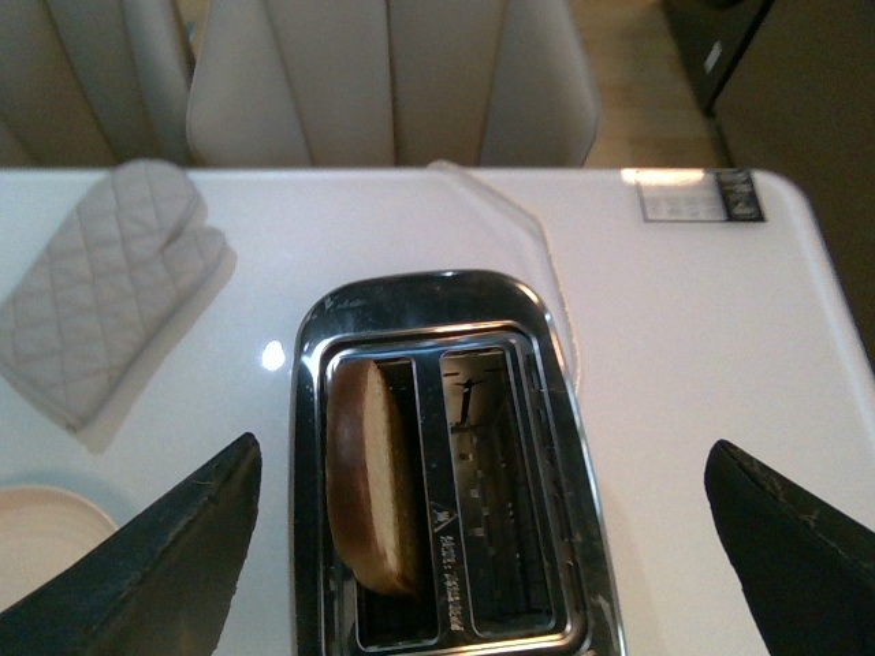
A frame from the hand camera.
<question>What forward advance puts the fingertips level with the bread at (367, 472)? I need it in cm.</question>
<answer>8.0 centimeters forward.</answer>
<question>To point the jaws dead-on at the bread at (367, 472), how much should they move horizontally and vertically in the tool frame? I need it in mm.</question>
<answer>It's 35 millimeters left and 82 millimeters down.</answer>
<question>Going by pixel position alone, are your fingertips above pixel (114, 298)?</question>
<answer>Nope.</answer>
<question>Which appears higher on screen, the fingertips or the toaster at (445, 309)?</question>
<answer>The toaster at (445, 309) is higher in the shot.</answer>
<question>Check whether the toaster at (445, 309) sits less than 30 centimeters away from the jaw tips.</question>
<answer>yep</answer>
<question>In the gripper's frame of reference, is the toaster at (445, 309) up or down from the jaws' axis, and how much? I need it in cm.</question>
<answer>It's 7.5 centimeters down.</answer>
